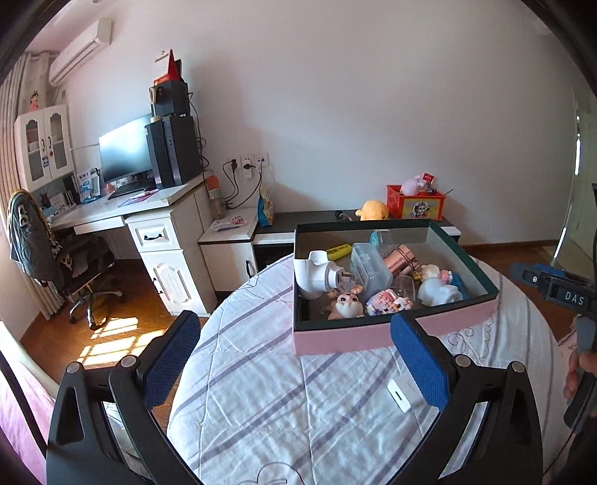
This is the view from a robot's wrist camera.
Input: Find the distance between the pink box seen at x=354, y=339 and the camera. (in meters) Leave out the unit.
Output: 0.232
Input: How far is it from the white charger seen at x=399, y=396 over to the pink box seen at x=354, y=339, in meters? Leave out the unit.
Output: 0.083
Input: Tell me how far into the scene the white charger seen at x=399, y=396 sits, measured from the camera. (in meters) Leave out the unit.
Output: 0.175
Input: i need the depth for point x=347, y=374
(in meters) Leave out the unit.
Output: 0.217
Input: Range to point x=278, y=134, in meters? Leave out the unit.
Output: 1.217
Input: What's the depth of point x=272, y=137 in this frame, in meters? Leave out the unit.
Output: 1.227
Input: please estimate depth for point x=325, y=95
(in meters) Leave out the unit.
Output: 1.097
Input: Distance from camera to point x=243, y=176: does it exceed 3 m?
Output: No.
